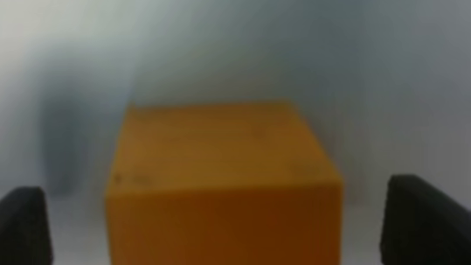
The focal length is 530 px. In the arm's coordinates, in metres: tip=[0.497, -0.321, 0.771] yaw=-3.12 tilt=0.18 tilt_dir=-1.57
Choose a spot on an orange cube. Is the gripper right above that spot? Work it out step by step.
Orange cube: pixel (224, 179)
Going straight down, the gripper lands at: (204, 206)
Error right in the image ≈ 0.001 m
Error up in the image ≈ 0.018 m
Image right, in the arm's axes = (cos(yaw), sin(yaw)) = (cos(-3.12), sin(-3.12)) = (-1.000, -0.022)
Image up, in the arm's axes = (-sin(yaw), cos(yaw)) = (0.022, -1.000)
Move = error right × image right + error up × image up = 0.001 × (-1.000, -0.022) + 0.018 × (0.022, -1.000) = (-0.001, -0.018) m
Goal = tip + move = (0.497, -0.321) + (-0.001, -0.018) = (0.496, -0.339) m
Distance to move = √((-0.001)² + (-0.018)²) = 0.018 m
Lined up (within 0.02 m)? 0.018 < 0.02, so yes
